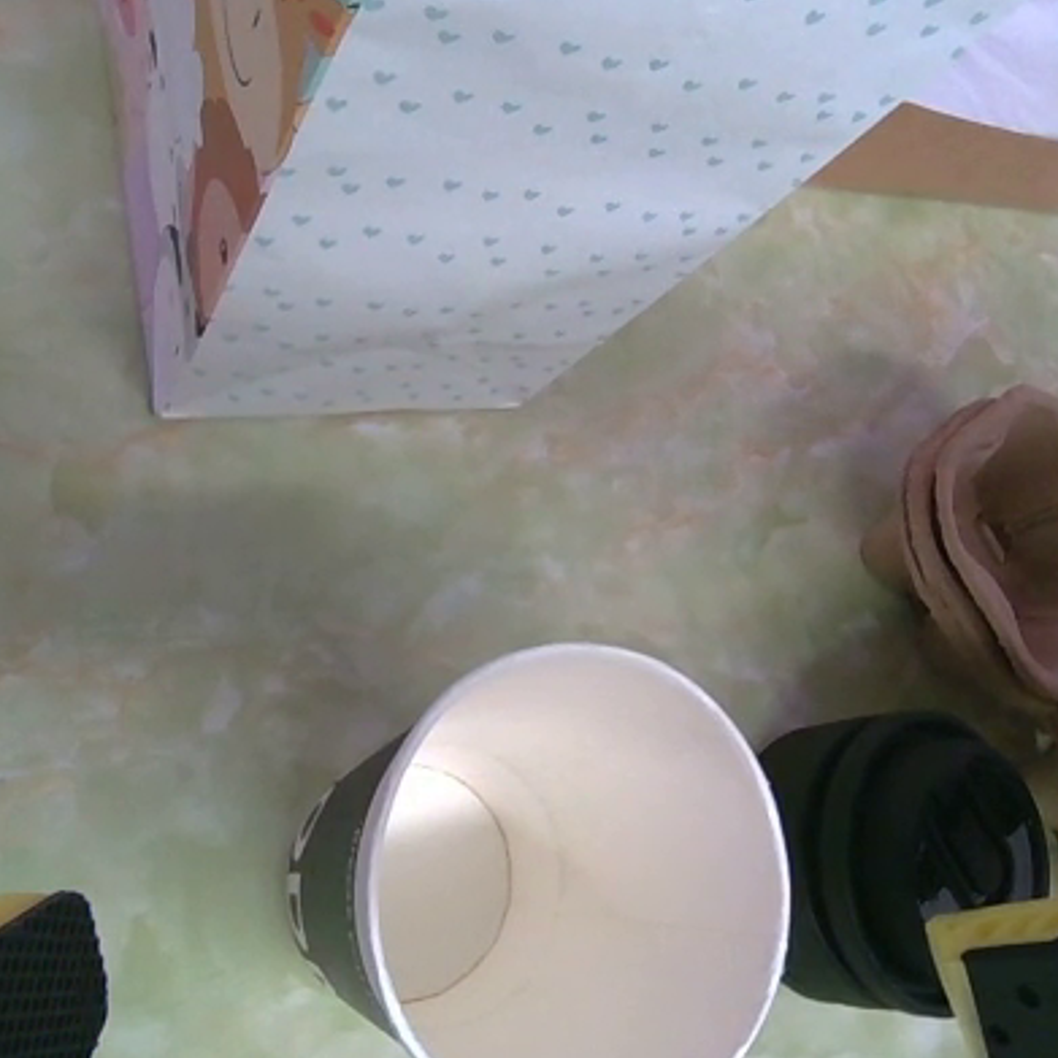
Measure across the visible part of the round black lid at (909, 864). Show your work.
Physical span ≈ 7.7 cm
Endpoints: (838, 953), (997, 755)
Apparent span = √((997 − 838)² + (953 − 755)²) = 254 px
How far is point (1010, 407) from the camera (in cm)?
37.6
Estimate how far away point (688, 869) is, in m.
0.23
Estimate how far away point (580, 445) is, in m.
0.35
